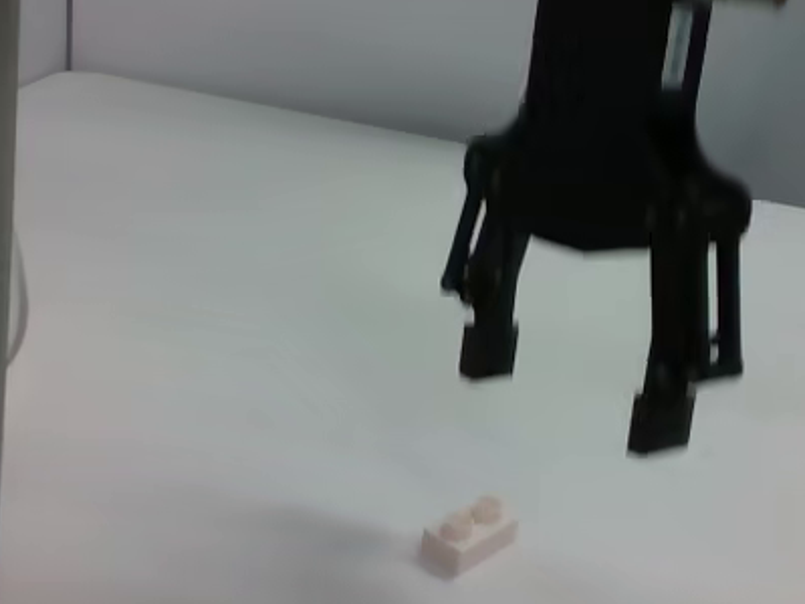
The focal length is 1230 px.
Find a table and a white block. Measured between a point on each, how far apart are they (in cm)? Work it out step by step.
Table: pixel (251, 306), depth ≈ 55.0 cm
White block: pixel (469, 538), depth ≈ 38.9 cm
Gap in the image plane ≈ 11.0 cm
Depth gap = 55.0 - 38.9 = 16.1 cm
Total distance = √(gap in the image plane² + depth gap²) = √(11.0² + 16.1²) = 19.5 cm
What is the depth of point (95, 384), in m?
0.469
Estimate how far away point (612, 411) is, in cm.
50.1
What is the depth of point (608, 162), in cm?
31.7
